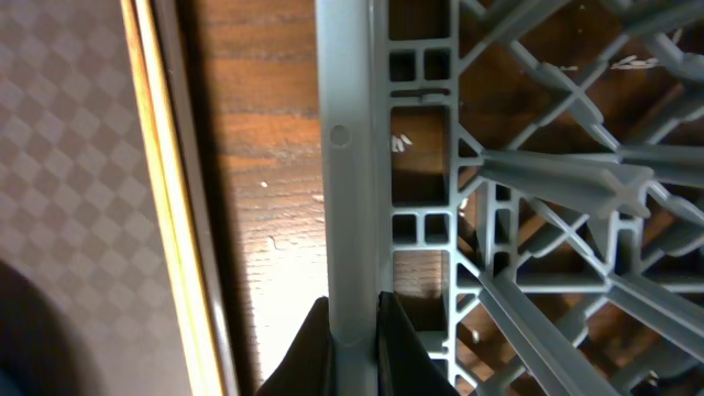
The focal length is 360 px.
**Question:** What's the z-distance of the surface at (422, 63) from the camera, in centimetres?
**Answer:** Close to 14.8 cm.

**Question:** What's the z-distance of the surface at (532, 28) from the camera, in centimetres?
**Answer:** Close to 14.4 cm.

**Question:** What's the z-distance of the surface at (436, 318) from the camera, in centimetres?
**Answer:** Close to 17.1 cm.

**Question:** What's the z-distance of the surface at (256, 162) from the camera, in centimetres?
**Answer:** Close to 17.0 cm.

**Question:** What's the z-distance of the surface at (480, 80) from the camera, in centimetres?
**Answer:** Close to 15.6 cm.

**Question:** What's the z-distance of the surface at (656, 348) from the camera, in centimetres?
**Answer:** Close to 16.8 cm.

